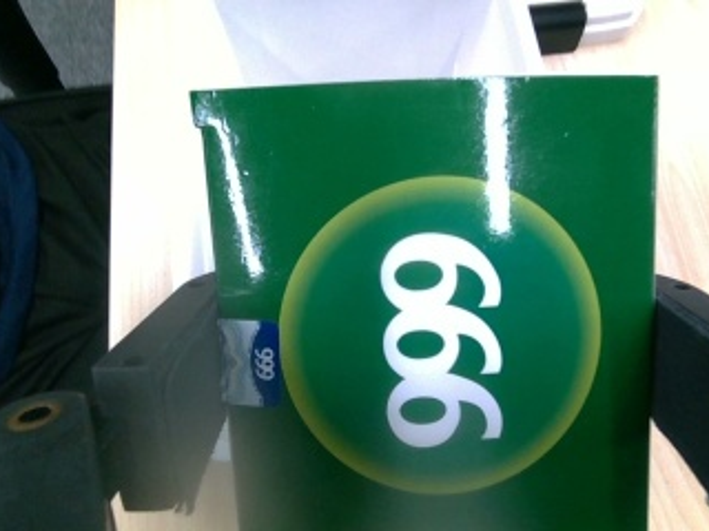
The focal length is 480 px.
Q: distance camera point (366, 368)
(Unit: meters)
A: 0.081 meters
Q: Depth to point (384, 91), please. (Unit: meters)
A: 0.075 meters
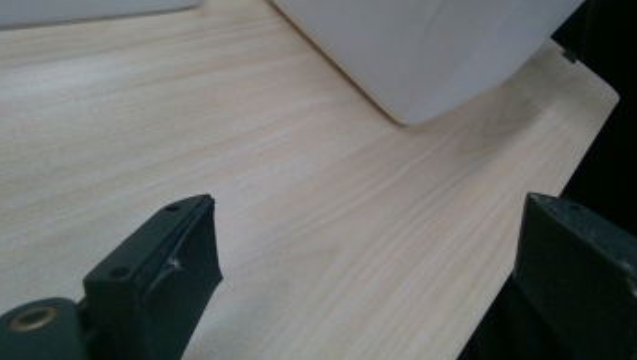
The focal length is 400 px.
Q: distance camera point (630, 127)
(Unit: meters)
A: 0.606 meters
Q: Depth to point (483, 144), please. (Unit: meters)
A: 0.301 meters
